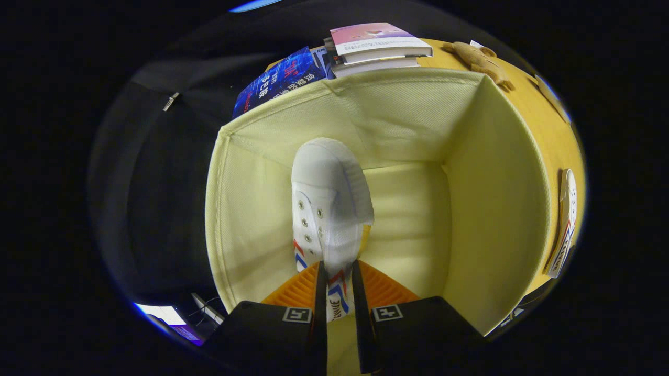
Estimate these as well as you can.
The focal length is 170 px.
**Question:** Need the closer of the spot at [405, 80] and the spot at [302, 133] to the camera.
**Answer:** The spot at [405, 80] is closest.

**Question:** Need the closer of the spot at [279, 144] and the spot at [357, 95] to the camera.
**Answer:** The spot at [357, 95] is closest.

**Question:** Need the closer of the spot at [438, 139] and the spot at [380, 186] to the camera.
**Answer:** The spot at [438, 139] is closest.

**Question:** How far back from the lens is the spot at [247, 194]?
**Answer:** It's roughly 0.133 metres from the lens.

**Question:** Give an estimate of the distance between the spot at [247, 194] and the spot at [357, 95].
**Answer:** I get 0.120 metres.

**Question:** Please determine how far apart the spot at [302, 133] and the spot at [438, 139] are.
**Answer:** approx 0.122 metres

